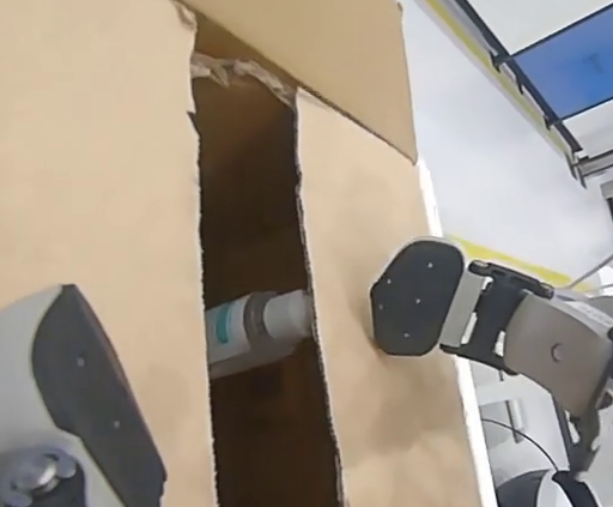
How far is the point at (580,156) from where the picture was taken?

roughly 4.752 m

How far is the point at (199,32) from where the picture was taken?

roughly 0.243 m

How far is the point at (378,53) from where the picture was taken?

roughly 0.358 m

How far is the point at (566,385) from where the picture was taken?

roughly 0.239 m

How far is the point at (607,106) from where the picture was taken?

roughly 4.146 m

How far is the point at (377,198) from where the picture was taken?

roughly 0.315 m

